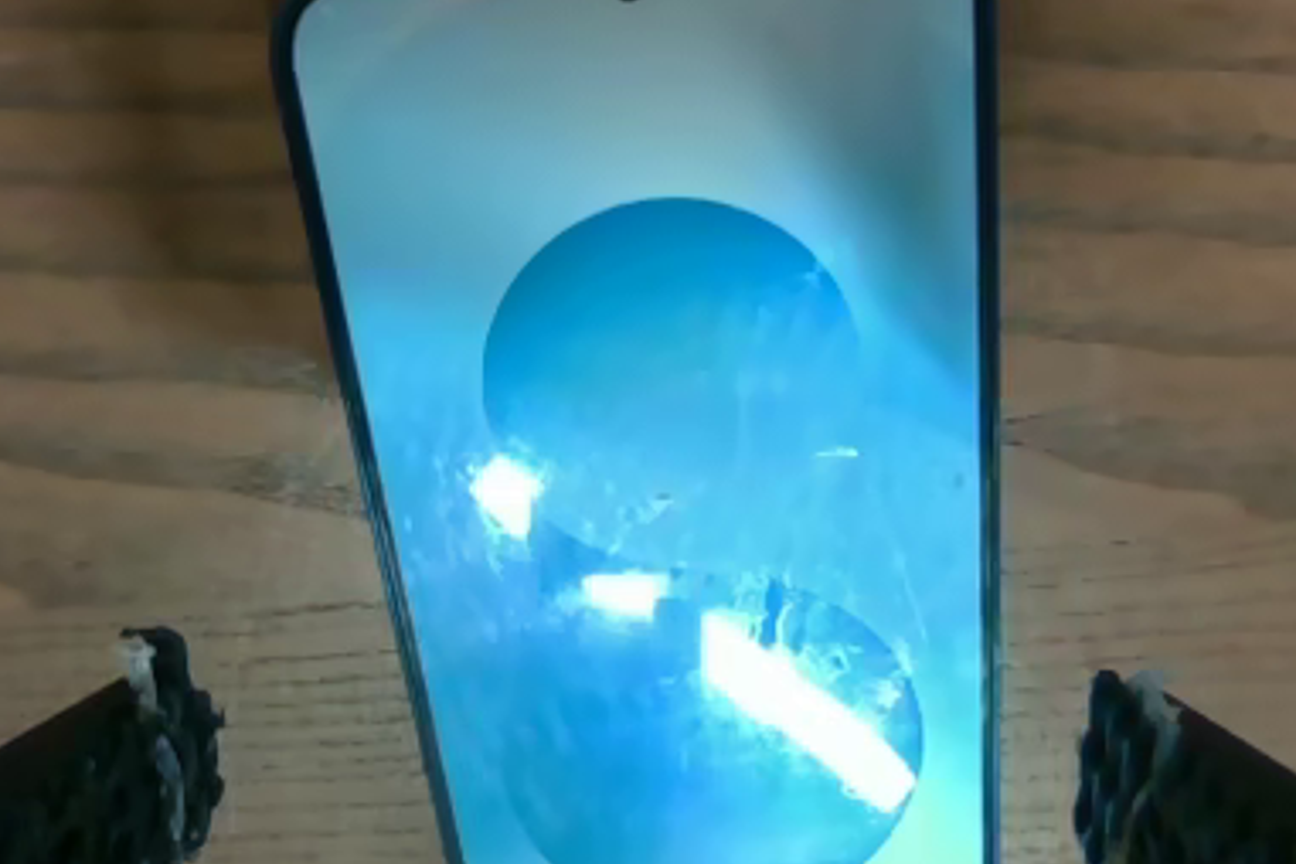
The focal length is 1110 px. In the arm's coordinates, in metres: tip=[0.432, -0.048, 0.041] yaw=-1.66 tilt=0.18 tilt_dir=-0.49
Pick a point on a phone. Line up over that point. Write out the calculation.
Phone: pixel (641, 392)
Spot straight below the gripper: (623, 545)
Error right in the picture ≈ 0.001 m
Error up in the picture ≈ 0.020 m
Picture right, in the arm's axes = (cos(yaw), sin(yaw)) = (cos(-1.66), sin(-1.66)) = (-0.089, -0.996)
Picture up, in the arm's axes = (-sin(yaw), cos(yaw)) = (0.996, -0.089)
Move = error right × picture right + error up × picture up = 0.001 × (-0.089, -0.996) + 0.020 × (0.996, -0.089) = (0.020, -0.003) m
Goal = tip + move = (0.432, -0.048) + (0.020, -0.003) = (0.452, -0.051) m
Length of the move = √(0.020² + (-0.003)²) = 0.02022 m
Lined up before moving (within 0.02 m)? 0.02022 ≥ 0.02, so no
